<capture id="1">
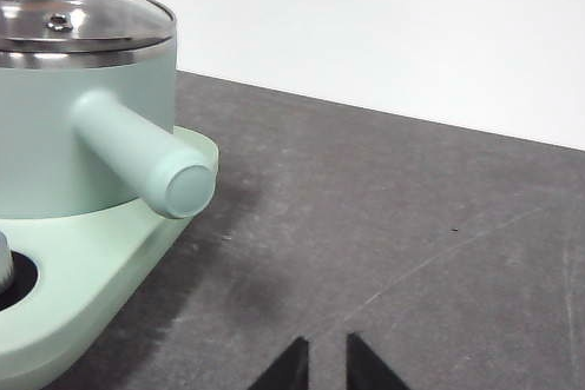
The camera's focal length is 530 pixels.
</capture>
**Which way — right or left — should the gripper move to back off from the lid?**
right

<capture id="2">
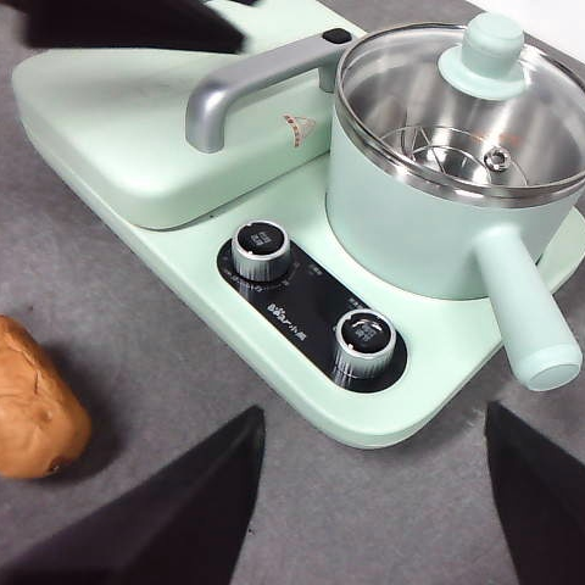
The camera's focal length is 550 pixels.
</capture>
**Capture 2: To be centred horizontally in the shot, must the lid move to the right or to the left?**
left

